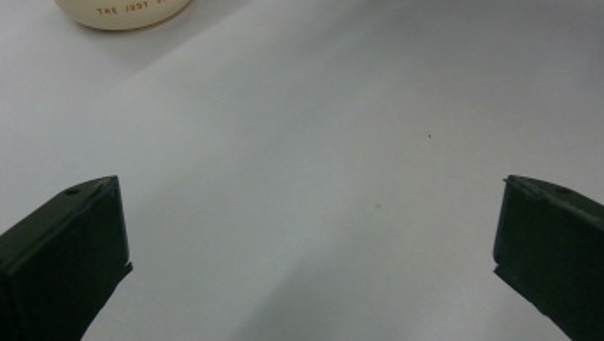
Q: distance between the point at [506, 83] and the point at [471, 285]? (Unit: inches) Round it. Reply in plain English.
In the real scene, the point at [506, 83] and the point at [471, 285] are separated by 5 in, point to point.
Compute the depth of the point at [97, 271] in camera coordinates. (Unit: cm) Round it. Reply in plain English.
Along the camera's viewing axis, the point at [97, 271] is 7 cm out.
